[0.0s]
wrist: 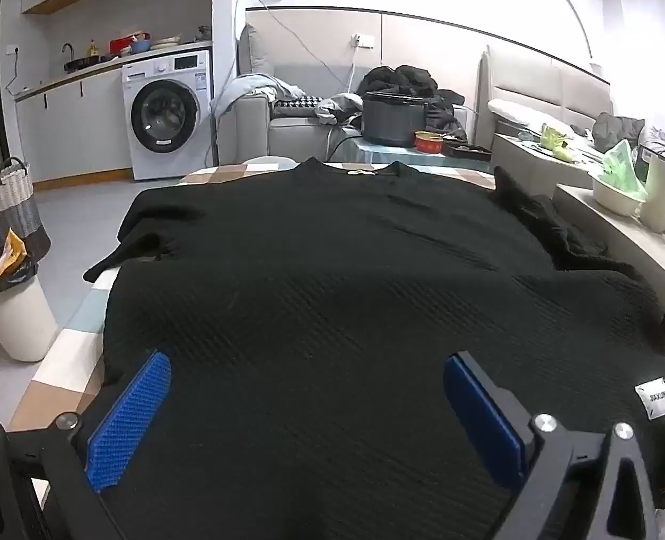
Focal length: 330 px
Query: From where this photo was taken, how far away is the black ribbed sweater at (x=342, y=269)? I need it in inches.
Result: 12.0
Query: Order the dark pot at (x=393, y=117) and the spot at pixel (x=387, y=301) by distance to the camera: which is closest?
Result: spot at pixel (x=387, y=301)
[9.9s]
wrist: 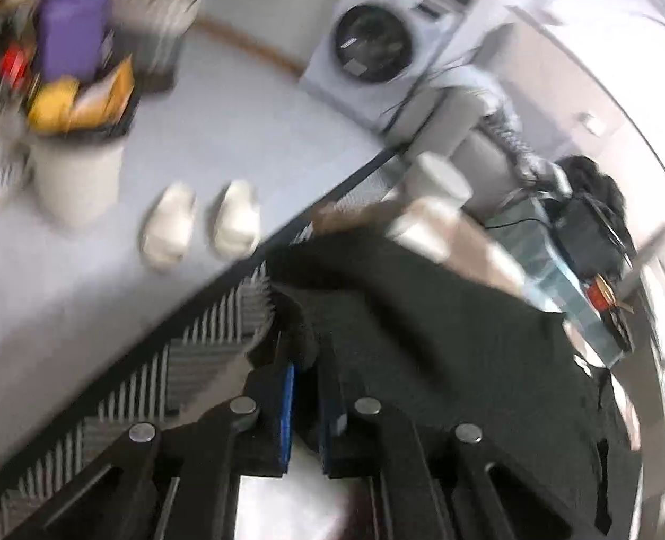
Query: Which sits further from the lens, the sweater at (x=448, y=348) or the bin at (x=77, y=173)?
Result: bin
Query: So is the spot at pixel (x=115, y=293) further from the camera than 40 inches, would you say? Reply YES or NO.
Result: NO
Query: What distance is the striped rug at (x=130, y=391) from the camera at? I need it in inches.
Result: 21.9
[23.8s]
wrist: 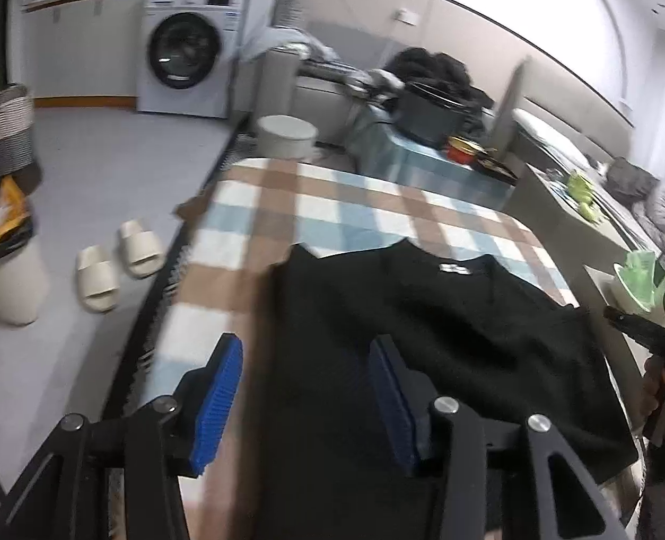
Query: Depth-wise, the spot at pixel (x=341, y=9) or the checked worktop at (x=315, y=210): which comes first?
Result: checked worktop at (x=315, y=210)
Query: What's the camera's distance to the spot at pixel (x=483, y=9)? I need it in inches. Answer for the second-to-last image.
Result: 59.7
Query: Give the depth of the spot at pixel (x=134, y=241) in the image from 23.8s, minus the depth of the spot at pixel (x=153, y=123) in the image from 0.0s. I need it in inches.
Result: -47.3
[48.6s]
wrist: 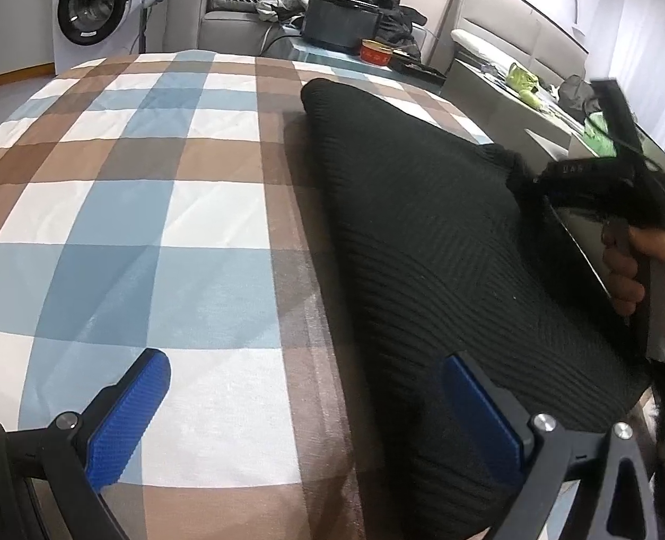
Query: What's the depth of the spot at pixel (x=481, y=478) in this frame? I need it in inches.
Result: 4.1
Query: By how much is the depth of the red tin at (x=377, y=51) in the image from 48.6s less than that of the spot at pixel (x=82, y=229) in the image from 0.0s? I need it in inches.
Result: 22.1
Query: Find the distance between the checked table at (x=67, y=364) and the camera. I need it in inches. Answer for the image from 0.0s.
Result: 9.2
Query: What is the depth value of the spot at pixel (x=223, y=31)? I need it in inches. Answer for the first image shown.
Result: 78.5
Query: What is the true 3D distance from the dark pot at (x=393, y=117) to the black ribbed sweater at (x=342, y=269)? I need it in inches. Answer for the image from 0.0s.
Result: 54.0
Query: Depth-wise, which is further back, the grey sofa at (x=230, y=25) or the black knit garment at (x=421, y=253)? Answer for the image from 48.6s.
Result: grey sofa
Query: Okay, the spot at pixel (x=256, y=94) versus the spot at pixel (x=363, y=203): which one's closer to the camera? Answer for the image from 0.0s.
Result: spot at pixel (x=363, y=203)
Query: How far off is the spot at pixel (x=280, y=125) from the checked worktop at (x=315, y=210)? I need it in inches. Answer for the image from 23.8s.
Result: 56.8
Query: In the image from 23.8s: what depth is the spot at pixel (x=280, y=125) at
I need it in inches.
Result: 70.6
